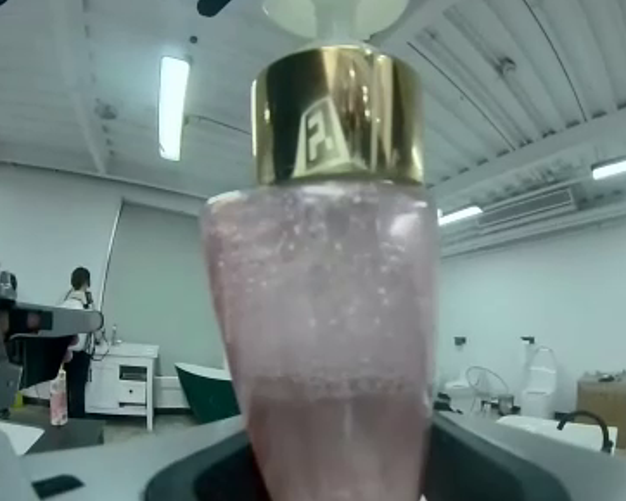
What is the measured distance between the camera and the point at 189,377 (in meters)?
2.44

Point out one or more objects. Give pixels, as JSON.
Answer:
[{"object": "bottle", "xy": [325, 368]}]

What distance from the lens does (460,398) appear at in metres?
2.90

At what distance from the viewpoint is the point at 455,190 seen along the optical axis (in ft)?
8.82

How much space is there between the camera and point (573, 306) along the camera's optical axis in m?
2.32

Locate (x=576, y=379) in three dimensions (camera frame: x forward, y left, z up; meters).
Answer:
(2.013, -3.289, -1.526)

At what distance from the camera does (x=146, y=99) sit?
209.3cm

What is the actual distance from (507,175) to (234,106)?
8.787ft

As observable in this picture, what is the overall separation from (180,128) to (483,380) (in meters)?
4.76

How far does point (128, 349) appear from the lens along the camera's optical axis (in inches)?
98.02

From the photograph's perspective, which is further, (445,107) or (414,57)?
(445,107)

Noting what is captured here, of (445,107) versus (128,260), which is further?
(128,260)

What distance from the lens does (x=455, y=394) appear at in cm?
296.4

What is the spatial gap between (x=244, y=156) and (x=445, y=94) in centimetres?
212.6

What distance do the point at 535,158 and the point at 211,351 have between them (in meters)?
4.33

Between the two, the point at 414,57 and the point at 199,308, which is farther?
the point at 199,308

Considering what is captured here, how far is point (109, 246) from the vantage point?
3.03 meters

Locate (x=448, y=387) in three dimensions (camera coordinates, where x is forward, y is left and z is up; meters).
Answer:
(3.061, -1.919, -1.945)
